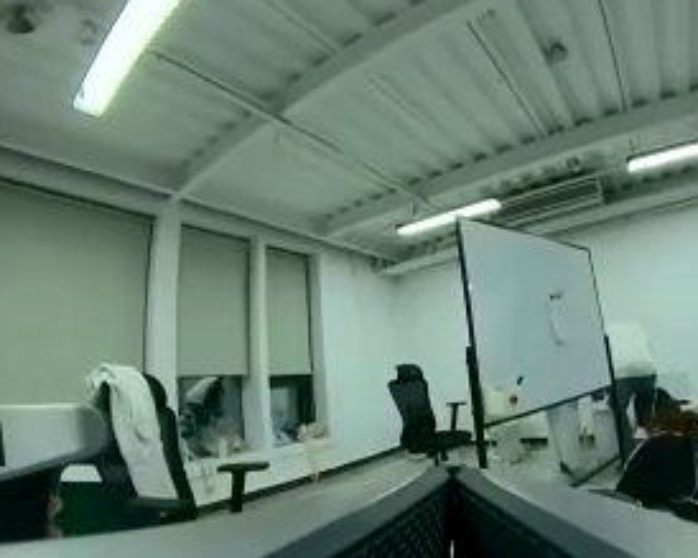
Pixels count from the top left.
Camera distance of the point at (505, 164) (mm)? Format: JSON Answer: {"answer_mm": 3018}
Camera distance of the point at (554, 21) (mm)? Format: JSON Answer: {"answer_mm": 1707}
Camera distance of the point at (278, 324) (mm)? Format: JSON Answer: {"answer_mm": 4243}
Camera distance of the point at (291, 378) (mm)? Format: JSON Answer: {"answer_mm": 4298}
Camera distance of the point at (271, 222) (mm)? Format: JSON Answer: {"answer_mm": 4014}
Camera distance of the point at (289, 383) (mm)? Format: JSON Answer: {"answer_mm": 4267}
